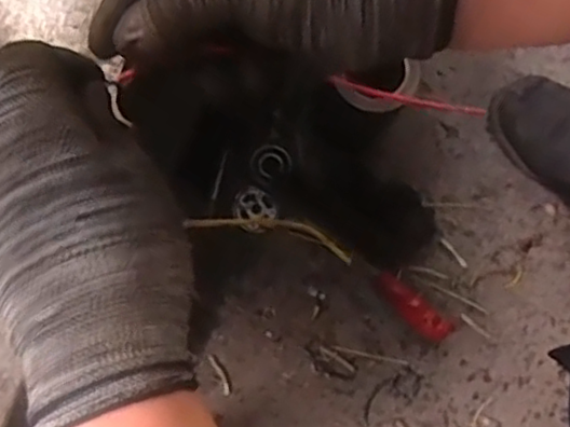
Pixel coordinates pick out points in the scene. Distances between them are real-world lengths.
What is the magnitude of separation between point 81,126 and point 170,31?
0.07 metres

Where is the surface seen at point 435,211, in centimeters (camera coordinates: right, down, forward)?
(16.9, -0.1, 82.3)

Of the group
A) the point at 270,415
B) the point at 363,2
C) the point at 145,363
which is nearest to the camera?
the point at 145,363

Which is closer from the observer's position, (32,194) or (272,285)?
(32,194)

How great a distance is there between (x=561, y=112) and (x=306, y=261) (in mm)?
318

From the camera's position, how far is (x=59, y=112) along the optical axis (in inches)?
10.03

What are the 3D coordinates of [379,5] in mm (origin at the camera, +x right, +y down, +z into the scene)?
(37, -81, 289)

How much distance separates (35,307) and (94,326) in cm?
2.4

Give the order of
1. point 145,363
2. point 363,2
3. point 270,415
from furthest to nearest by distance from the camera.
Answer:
point 270,415 → point 363,2 → point 145,363

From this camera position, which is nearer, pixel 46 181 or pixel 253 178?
pixel 46 181

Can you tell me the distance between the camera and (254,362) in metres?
0.78

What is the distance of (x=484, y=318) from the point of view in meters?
0.80

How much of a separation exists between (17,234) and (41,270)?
1.5cm

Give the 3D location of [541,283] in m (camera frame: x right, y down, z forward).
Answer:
(0.284, 0.078, 0.816)

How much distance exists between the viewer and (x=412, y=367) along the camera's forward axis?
0.78 m

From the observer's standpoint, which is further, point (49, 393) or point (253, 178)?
point (253, 178)

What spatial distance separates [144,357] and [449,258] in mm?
619

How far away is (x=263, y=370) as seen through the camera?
2.544 ft

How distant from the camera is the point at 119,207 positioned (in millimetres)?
252

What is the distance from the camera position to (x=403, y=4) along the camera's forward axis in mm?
291

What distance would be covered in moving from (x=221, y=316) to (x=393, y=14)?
1.765 feet

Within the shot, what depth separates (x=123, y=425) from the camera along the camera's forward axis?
23.4 cm

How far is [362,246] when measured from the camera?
81.7cm
